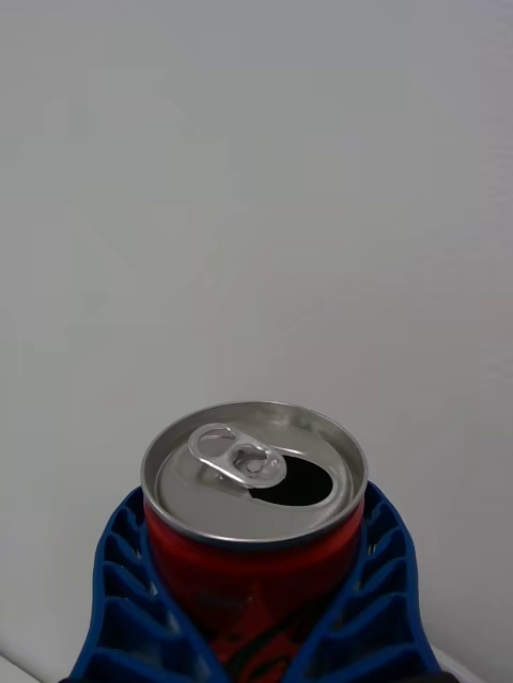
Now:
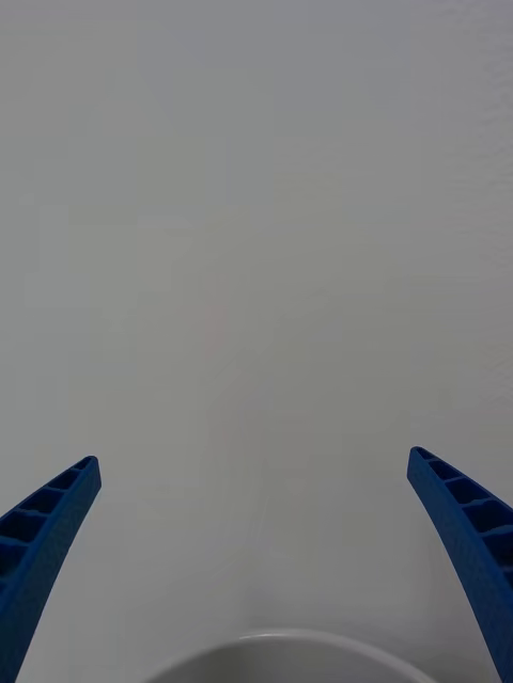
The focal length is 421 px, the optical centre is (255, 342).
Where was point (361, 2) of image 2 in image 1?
out of view
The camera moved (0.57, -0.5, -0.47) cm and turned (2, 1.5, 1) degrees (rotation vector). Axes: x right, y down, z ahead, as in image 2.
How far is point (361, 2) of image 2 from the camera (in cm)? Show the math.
Same point in image 1: out of view, so can't triangulate
Estimated depth ≈ 21.9 cm
